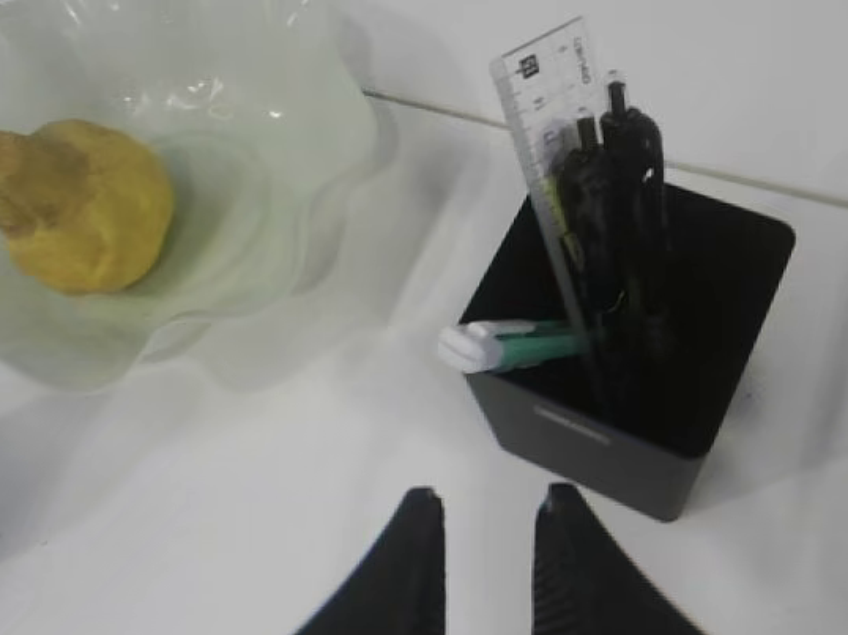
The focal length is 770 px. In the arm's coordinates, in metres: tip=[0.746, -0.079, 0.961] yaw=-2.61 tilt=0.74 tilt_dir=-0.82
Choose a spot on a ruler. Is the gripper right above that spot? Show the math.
Ruler: pixel (547, 96)
Spot straight below the gripper: (565, 547)
Gap right in the image ~ 0.009 m, after correcting for the viewing angle (in raw pixels, the point is left of the landing spot)
Gap up in the image ~ 0.110 m
Image right, in the arm's axes = (cos(yaw), sin(yaw)) = (cos(-2.61), sin(-2.61)) = (-0.862, -0.507)
Image up, in the arm's axes = (-sin(yaw), cos(yaw)) = (0.507, -0.862)
Move = gap right * image right + gap up * image up = 0.009 * (-0.862, -0.507) + 0.110 * (0.507, -0.862) = (0.048, -0.099) m
Target = tip + move = (0.746, -0.079) + (0.048, -0.099) = (0.794, -0.178) m
Length of the move = sqrt(0.048**2 + (-0.099)**2) = 0.110 m
Lined up (within 0.02 m)? 0.110 >= 0.02, so no
